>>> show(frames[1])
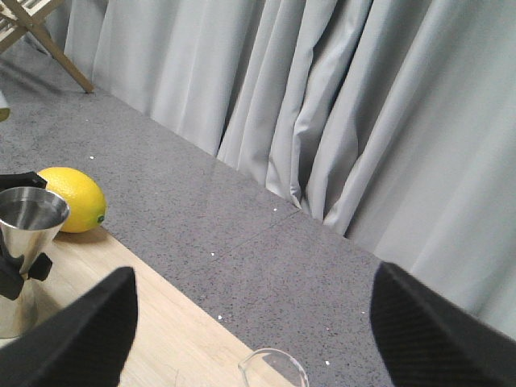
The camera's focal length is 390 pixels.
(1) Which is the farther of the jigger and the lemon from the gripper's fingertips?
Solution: lemon
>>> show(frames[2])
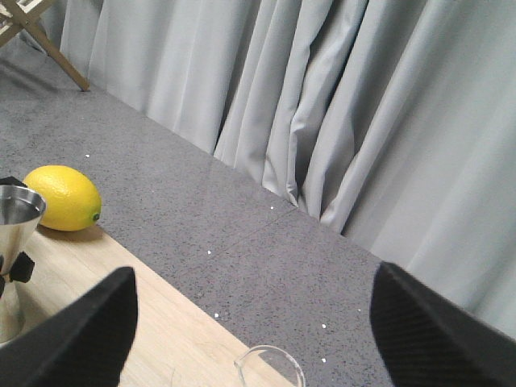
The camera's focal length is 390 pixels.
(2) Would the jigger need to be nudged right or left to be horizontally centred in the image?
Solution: right
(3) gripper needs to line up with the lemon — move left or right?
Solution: left
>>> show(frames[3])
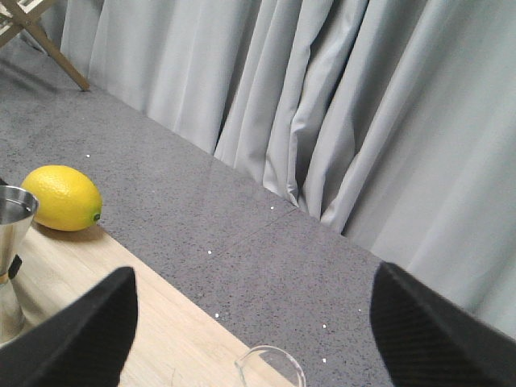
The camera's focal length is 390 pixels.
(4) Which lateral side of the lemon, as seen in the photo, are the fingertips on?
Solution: right
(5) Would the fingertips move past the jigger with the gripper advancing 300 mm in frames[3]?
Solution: yes
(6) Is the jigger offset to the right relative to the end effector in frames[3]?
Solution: no
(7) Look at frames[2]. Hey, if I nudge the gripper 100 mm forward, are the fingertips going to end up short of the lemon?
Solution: yes
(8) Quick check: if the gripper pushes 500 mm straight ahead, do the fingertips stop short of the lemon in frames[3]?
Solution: no
